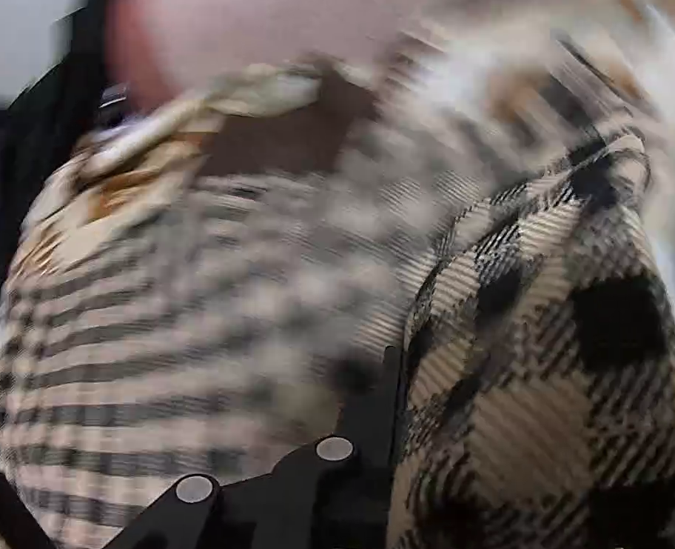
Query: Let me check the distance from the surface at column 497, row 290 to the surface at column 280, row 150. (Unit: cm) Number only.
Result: 27.6
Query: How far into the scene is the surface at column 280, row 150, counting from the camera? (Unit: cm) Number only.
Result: 32.4
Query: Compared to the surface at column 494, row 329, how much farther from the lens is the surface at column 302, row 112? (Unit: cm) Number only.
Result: 27.7
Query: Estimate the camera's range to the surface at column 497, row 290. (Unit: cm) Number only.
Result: 7.4
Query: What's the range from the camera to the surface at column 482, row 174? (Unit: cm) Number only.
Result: 24.7
